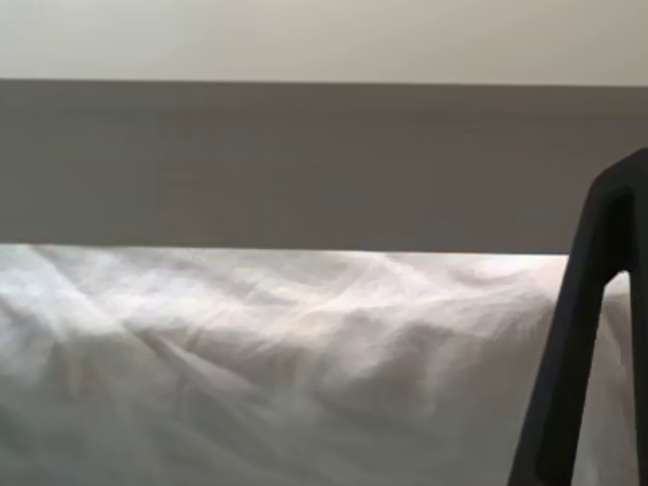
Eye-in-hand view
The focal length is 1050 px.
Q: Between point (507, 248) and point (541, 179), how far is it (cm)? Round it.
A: 5 cm
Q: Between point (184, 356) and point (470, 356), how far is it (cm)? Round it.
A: 21 cm
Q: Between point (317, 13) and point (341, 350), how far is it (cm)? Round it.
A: 34 cm
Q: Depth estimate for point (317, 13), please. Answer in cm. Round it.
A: 46 cm
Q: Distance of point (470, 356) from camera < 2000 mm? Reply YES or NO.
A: YES
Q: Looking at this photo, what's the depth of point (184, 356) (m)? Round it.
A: 0.79 m
